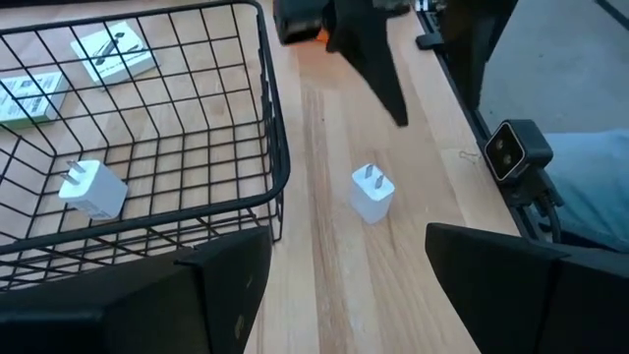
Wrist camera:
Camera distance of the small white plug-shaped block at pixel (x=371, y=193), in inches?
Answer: 10.2 in
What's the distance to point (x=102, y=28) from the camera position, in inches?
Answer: 19.4 in
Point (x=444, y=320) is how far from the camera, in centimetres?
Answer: 24.1 cm
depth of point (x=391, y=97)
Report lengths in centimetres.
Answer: 20.6 cm
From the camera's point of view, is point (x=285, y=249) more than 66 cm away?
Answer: nope
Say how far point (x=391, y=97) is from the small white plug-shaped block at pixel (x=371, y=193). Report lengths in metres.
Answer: 0.084 m
